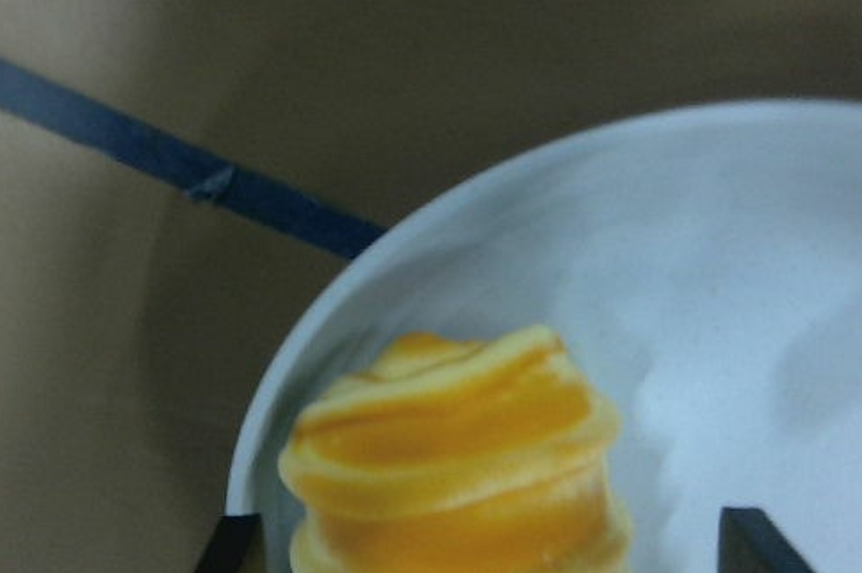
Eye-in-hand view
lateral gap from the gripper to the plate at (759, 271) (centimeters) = right 5.6
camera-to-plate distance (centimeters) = 16.6
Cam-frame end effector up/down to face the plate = up
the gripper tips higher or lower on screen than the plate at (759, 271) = lower
